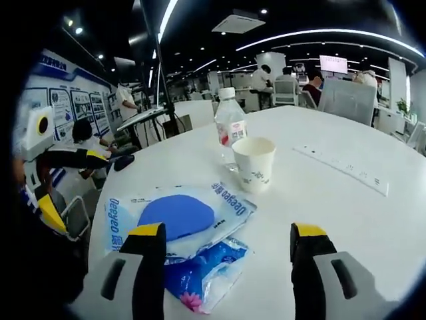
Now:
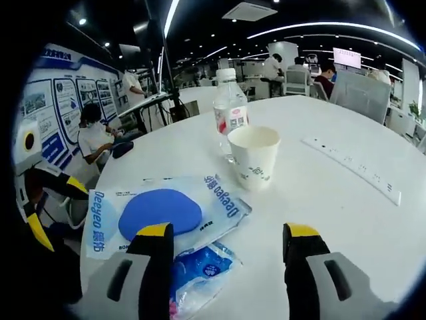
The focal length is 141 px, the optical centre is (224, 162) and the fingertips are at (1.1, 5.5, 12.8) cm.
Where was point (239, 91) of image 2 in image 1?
[237, 107]
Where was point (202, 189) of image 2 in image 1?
[211, 194]
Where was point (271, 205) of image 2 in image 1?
[272, 203]
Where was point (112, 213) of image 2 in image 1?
[128, 218]
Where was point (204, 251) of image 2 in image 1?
[219, 245]
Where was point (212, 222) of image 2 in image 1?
[224, 220]
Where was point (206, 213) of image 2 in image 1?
[217, 213]
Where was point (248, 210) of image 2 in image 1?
[254, 208]
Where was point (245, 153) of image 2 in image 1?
[247, 160]
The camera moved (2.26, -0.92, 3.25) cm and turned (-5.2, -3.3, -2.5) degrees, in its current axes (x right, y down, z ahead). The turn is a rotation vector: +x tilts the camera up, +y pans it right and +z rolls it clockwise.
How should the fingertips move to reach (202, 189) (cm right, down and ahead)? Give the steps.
Match in image 1: (211, 194)
Lens distortion: small
Corrected for the turn = (211, 194) rotated by (5.2, 3.3, 2.5) degrees = (218, 180)
Shift in x = 218 - 202 = 16 px
Pixels from centre = 218 - 224 = -6 px
Depth = (focal length * move right - pixels from centre * move ahead) / shift = (141 * 2.26 - (-6) * 3.25) / 16 = (318.66 - (-19.5)) / 16 = 338.16 / 16 = 21.1 cm
Right of the camera = (x - centre x) * depth / focal length = (202 - 224) * 21.1 / 141 = -3.3 cm
Down from the camera = (y - centre y) * depth / focal length = (189 - 162) * 21.1 / 141 = 4.0 cm
Offset = (right, down, depth) - fingertips = (-3.3, 4.0, 21.1) - (1.1, 5.5, 12.8) = (-4.4, -1.5, 8.3) cm
Is that point where the fingertips would close? no
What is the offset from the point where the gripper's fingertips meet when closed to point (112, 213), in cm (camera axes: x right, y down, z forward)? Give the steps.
Match in image 1: (128, 218)
Lens distortion: too large to triangulate
Depth ~ 13.4 cm
Right of the camera ~ -15.0 cm
Down from the camera ~ 6.8 cm
Offset = (right, down, depth) - fingertips = (-15.0, 6.8, 13.4) - (1.1, 5.5, 12.8) = (-16.1, 1.3, 0.6) cm
Is that point where the fingertips would close? no
